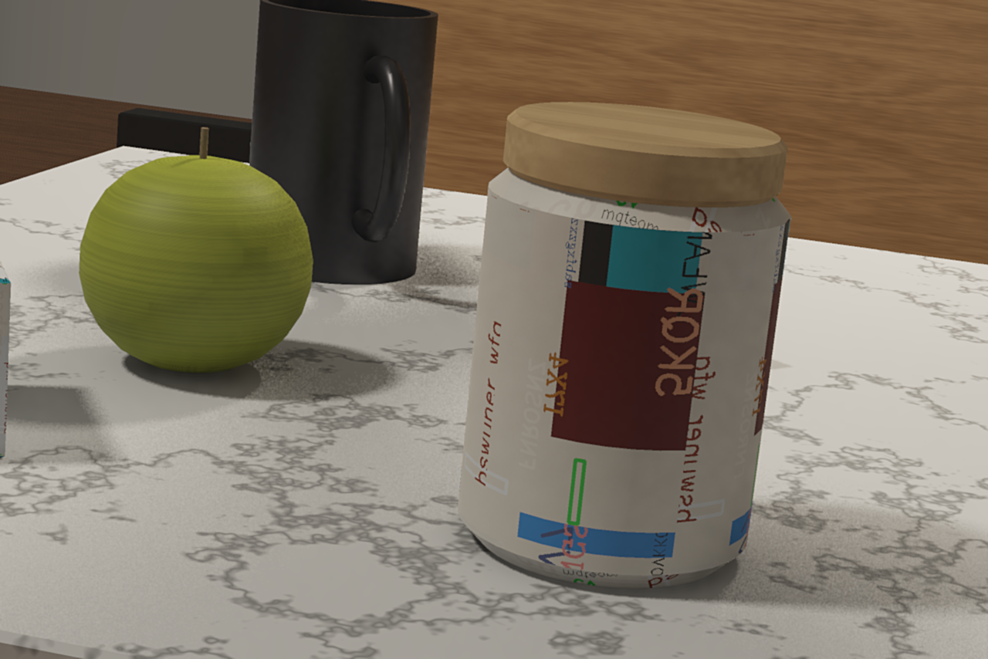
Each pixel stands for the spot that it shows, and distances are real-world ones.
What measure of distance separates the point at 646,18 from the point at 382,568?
837 millimetres

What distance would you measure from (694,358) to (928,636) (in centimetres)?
9.3

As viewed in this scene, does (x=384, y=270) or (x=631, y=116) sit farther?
(x=384, y=270)

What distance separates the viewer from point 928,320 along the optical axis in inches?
33.35

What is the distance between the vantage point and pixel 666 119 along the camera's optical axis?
0.526 metres

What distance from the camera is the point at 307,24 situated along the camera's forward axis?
78.5cm

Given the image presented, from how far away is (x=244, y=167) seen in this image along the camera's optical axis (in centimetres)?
65.5

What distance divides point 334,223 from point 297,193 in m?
0.019

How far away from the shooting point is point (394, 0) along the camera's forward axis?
1.328 metres

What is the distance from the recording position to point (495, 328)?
0.508 meters

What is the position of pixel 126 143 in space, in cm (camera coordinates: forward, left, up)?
(363.3, 67.8, 34.4)

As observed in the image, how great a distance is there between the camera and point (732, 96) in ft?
4.229

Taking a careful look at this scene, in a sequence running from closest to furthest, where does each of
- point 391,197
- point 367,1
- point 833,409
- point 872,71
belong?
point 833,409 → point 391,197 → point 367,1 → point 872,71

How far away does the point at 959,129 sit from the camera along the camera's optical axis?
4.133 ft

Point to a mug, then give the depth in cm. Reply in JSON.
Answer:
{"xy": [347, 128], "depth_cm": 79.2}

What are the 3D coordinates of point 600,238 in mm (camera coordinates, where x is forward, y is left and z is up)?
(483, -26, 22)

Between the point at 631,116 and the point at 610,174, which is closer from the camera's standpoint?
the point at 610,174
